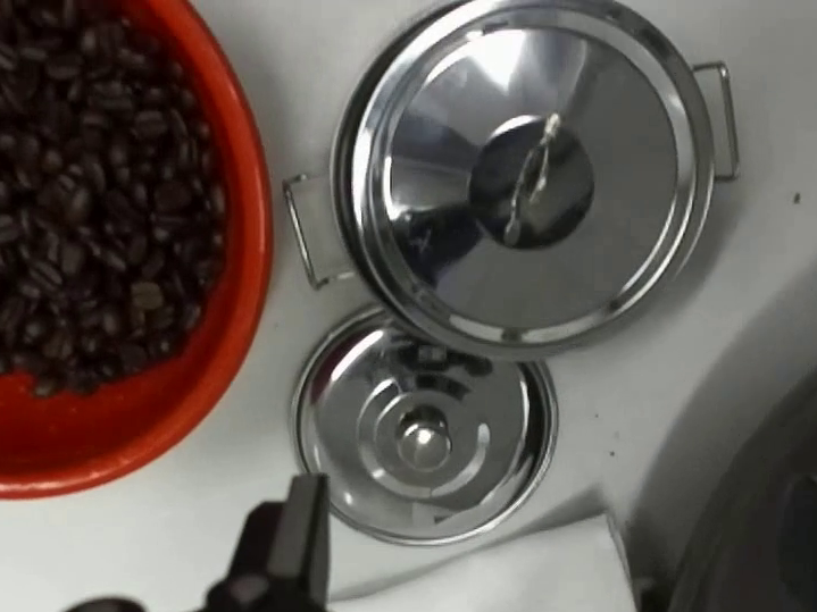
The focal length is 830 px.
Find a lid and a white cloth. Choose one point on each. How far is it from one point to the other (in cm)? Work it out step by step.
Lid: pixel (422, 418), depth: about 27.9 cm
White cloth: pixel (523, 609), depth: about 28.2 cm
Offset in the image plane: about 7.3 cm
Depth offset = 28.2 - 27.9 = 0.3 cm
Straight-line distance = sqrt(offset in the image plane^2 + depth offset^2) = sqrt(7.3^2 + 0.3^2) = 7.3 cm
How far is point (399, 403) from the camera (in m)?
0.28
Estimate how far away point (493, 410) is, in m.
0.28
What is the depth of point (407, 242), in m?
0.23
